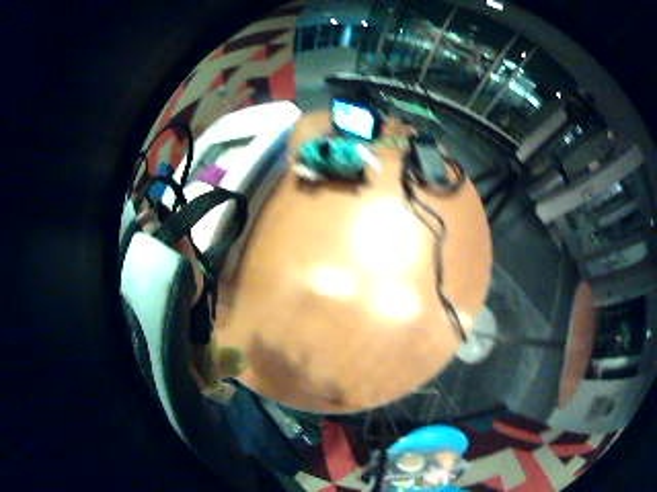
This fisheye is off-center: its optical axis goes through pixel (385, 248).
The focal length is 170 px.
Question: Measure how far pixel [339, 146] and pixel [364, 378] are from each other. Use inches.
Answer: 15.6 in

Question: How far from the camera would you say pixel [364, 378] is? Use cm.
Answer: 20.7 cm

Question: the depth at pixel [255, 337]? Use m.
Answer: 0.192 m

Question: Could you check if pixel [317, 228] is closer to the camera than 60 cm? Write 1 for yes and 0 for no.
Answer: 1

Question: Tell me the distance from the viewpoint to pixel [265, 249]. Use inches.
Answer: 9.5 in

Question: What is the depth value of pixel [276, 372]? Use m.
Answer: 0.181 m

